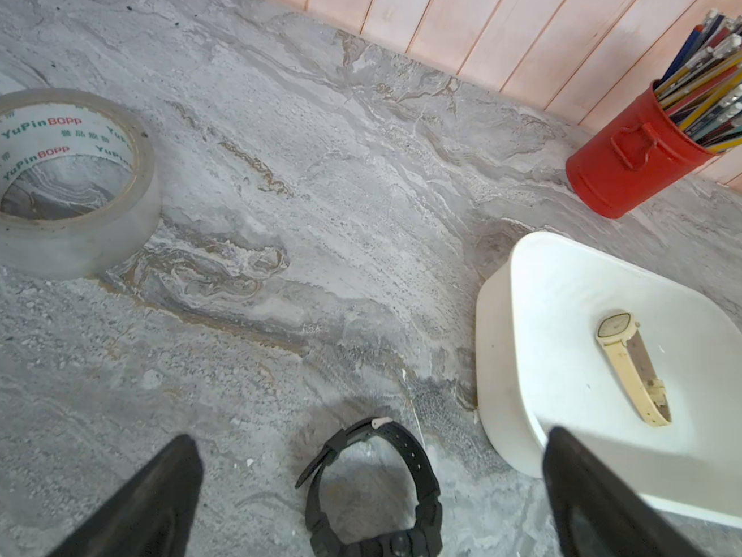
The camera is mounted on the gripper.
**What lateral offset do the fingertips have to make up to be aligned with the tape roll located at (32, 126)?**
left by 20.2 cm

**What lateral offset do the fingertips have to make up to be aligned with the cream watch located at (616, 335)?**
right by 20.8 cm

**Tell me the along-axis distance from the gripper's tips to the tape roll located at (32, 126).**
16.7 cm

**How much farther forward along the gripper's pointing direction is the cream watch located at (616, 335) than the fingertips?**
18.8 cm

**Quick one: in the hand's frame, is the tape roll located at (32, 126) up or down from the tool line, and how far?**
up by 3.8 cm

